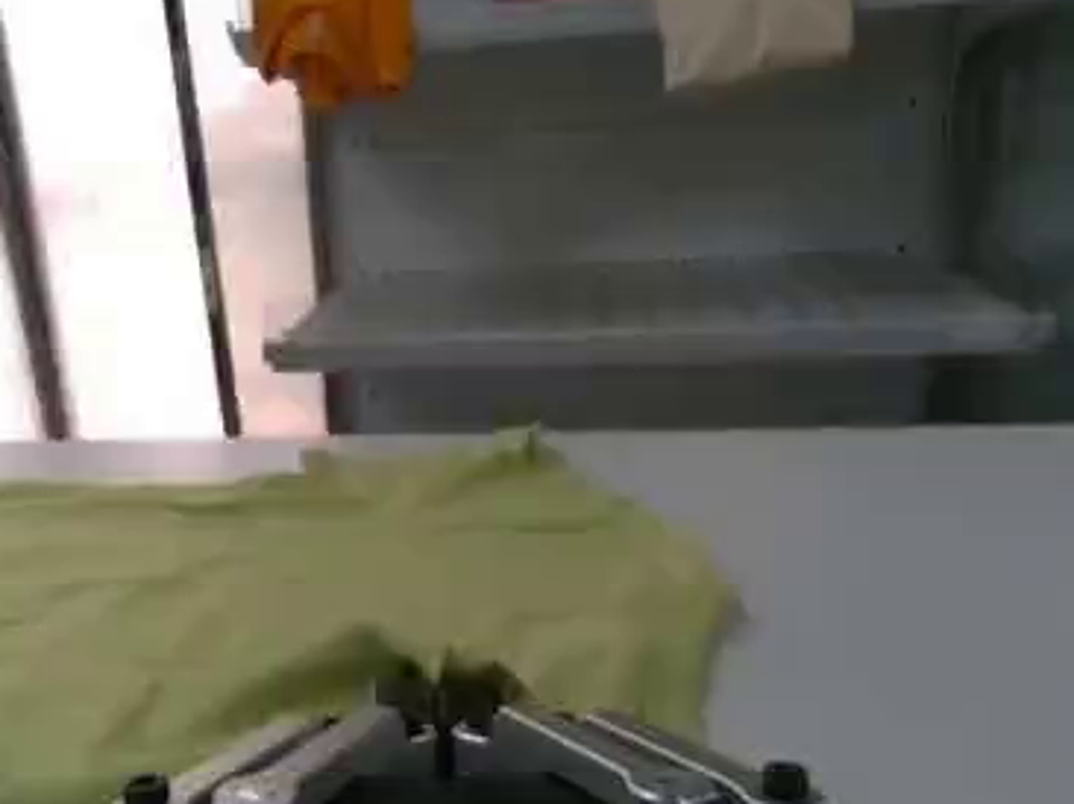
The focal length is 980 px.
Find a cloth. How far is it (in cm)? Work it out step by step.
Position in the image: (330, 10)
Edge pixels: (253, 32), (412, 32)
Size in the image = 412 − 253 = 159 px
Real size ≈ 18.2 cm
Distance from the camera = focal length × real size ÷ size in the image = 980 × 18.2 ÷ 159 = 112.2 cm
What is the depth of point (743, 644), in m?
0.39
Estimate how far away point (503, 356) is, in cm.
117.2
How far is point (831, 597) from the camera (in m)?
0.41
